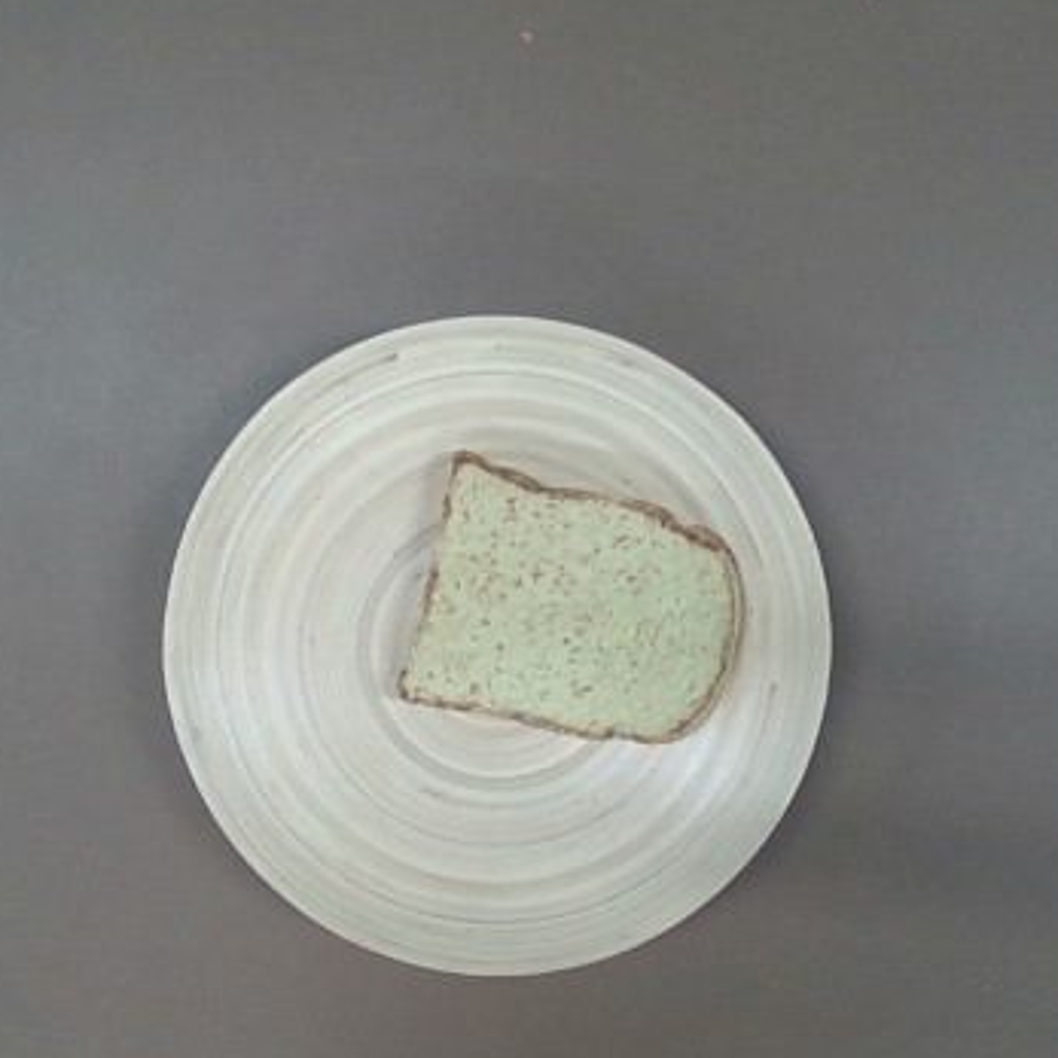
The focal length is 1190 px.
**Question:** Could a parallel gripper set to 30 centimeters close around the toast? True or false?
**Answer:** true

**Question:** Could you tell me how far apart the plate near (315, 730) and the toast near (574, 602) really are?
**Answer:** 13.8 centimeters

